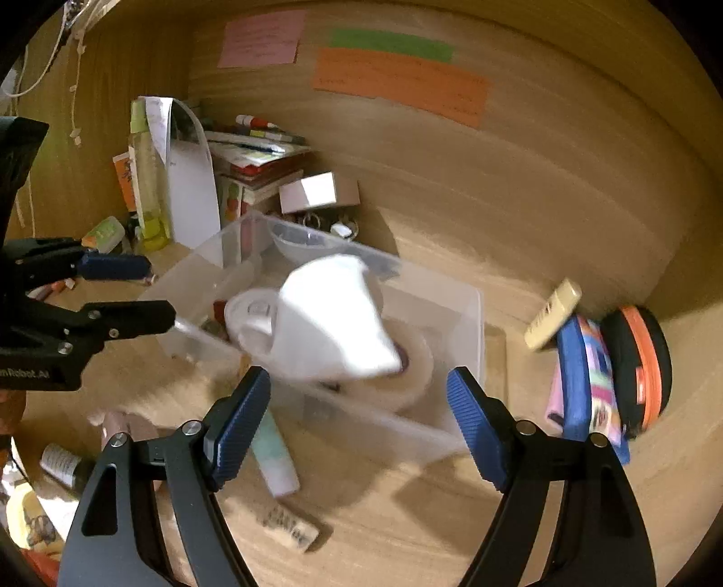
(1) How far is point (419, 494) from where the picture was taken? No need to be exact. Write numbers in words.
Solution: One hundred seventy millimetres.
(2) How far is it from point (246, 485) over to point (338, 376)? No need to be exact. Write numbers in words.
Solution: One hundred nineteen millimetres.
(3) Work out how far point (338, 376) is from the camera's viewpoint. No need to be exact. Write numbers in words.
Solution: One hundred thirty-five millimetres.
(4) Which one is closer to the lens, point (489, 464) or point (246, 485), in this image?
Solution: Point (489, 464).
